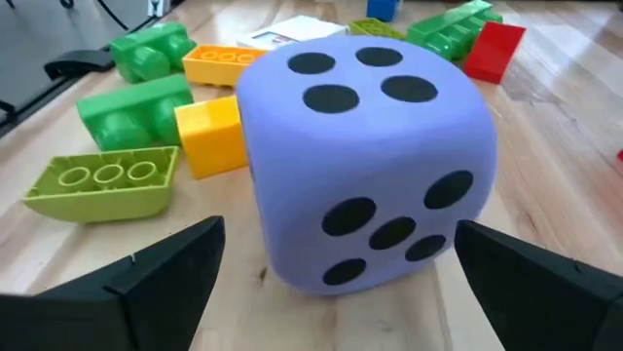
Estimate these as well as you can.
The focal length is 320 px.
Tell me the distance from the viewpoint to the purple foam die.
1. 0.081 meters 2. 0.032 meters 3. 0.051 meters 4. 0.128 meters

1

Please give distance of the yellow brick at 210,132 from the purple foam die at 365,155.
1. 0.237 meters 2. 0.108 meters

2

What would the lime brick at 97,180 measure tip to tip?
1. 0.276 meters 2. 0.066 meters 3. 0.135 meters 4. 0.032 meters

2

